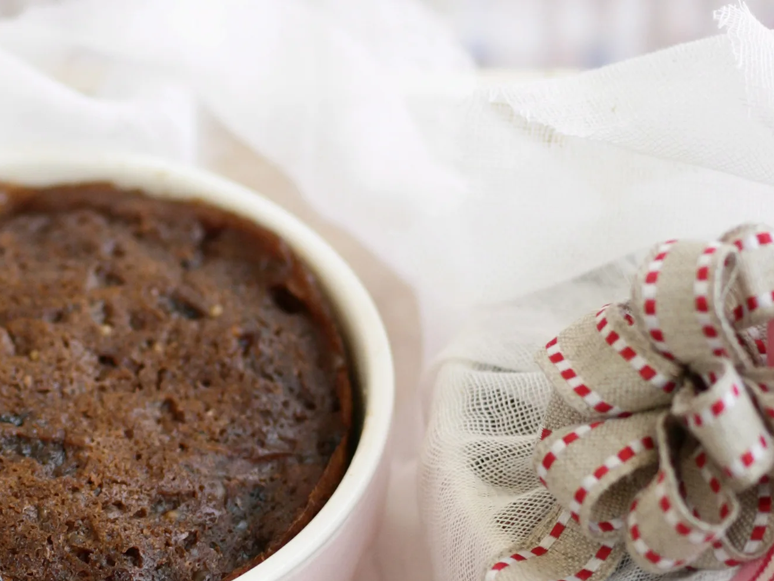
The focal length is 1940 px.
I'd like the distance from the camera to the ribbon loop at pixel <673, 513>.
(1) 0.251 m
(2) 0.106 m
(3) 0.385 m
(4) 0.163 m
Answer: 3
